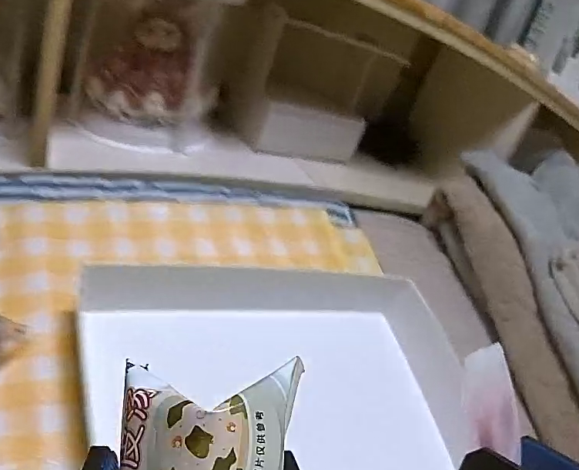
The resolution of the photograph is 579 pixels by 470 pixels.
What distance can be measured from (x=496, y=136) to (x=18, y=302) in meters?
0.745

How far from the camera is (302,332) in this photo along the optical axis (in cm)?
41.6

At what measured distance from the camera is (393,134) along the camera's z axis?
0.917m

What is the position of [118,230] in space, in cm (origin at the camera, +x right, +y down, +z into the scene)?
(-14.9, -0.7, 40.8)

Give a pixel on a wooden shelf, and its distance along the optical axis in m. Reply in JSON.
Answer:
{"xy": [57, 34], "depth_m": 0.369}

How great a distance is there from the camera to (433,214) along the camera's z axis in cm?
72.0

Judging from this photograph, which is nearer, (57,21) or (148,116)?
(57,21)

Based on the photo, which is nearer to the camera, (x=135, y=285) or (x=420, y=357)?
(x=135, y=285)

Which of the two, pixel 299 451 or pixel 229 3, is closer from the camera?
pixel 299 451

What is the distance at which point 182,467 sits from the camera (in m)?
0.084

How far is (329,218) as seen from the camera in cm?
56.0

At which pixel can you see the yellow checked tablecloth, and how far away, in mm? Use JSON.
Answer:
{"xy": [5, 419], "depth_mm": 246}

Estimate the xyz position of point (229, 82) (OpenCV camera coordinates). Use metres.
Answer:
(-0.078, -0.225, 0.680)

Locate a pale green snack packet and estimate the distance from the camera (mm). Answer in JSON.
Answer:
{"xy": [211, 458], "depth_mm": 85}

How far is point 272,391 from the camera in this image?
9.6 cm

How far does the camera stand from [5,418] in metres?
0.246

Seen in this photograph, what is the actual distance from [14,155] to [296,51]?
420 millimetres

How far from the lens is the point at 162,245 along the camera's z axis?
1.377 ft

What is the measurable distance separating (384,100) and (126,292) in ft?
2.320

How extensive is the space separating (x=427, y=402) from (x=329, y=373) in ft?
0.350

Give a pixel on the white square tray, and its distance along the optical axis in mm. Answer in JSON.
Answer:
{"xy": [343, 296], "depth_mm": 445}
